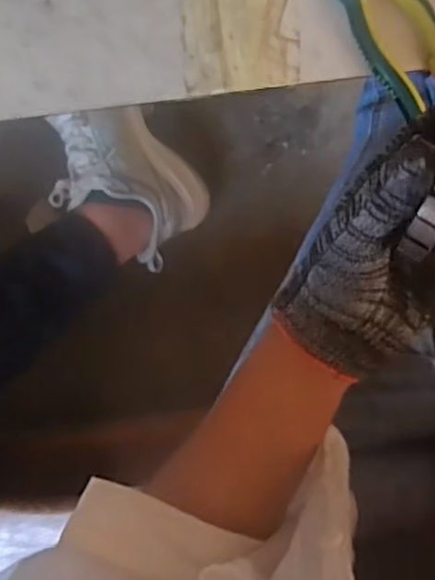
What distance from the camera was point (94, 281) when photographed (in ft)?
2.603

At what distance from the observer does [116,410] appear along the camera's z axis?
2.741ft

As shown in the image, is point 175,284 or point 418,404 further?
point 175,284

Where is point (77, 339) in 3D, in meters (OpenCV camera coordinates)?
(-0.158, 0.054, 0.791)

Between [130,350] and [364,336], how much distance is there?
0.542 meters

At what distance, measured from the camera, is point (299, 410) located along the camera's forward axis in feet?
1.160

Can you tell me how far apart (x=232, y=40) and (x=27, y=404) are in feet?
1.556

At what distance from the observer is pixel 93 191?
0.768 metres

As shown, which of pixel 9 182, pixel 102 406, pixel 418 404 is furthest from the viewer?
pixel 9 182

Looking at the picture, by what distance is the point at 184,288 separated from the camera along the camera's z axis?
2.897ft

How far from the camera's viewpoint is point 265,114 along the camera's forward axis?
0.870m

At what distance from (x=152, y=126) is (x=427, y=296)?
0.586 metres

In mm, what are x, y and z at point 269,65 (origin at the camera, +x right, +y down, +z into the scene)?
(37, -155, 441)

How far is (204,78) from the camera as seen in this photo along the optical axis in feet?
1.476

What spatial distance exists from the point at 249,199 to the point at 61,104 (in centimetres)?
44.3

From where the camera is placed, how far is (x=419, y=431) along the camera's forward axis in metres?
0.428

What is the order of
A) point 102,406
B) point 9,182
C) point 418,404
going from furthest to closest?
point 9,182 > point 102,406 > point 418,404

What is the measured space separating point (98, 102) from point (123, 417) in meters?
0.471

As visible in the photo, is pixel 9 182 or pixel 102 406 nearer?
pixel 102 406

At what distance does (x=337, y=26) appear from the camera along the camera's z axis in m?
0.428

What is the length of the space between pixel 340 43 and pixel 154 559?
333 millimetres

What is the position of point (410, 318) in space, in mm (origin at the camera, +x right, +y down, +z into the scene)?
(103, 15, 338)
